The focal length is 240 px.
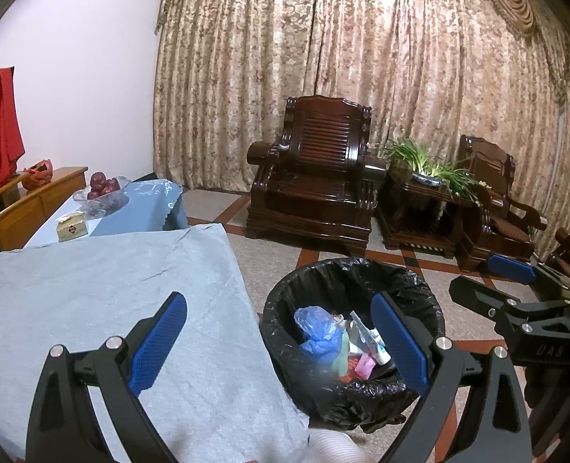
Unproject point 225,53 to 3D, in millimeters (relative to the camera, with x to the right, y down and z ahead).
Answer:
(-562, -1722, 1747)

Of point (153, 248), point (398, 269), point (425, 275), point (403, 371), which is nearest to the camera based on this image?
point (403, 371)

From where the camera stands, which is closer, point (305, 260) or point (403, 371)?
point (403, 371)

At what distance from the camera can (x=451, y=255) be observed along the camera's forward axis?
1.52 meters

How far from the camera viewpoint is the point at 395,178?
5.134 ft

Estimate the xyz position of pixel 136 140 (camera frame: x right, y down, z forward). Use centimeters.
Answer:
(-156.2, -95.9, 198.8)

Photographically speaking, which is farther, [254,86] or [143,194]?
[254,86]

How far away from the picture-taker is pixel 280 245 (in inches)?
60.91

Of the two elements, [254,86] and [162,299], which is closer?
[162,299]

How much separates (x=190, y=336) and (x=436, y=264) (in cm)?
167.9

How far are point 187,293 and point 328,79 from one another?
196.0 cm

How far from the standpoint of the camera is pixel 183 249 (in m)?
0.56

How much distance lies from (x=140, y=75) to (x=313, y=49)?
1758mm

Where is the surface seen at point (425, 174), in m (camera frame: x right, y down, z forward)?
(0.999, -0.401, 1.427)

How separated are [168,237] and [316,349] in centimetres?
47.6

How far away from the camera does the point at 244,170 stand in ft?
7.49

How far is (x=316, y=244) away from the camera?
5.219ft

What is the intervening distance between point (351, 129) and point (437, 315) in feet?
5.53

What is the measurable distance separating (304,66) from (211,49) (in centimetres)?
97.3

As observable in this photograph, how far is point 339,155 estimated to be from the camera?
178.8 centimetres

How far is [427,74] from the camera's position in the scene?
4.681 feet

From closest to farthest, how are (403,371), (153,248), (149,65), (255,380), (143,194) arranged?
(403,371)
(255,380)
(153,248)
(143,194)
(149,65)

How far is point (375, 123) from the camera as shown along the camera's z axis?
5.858 ft
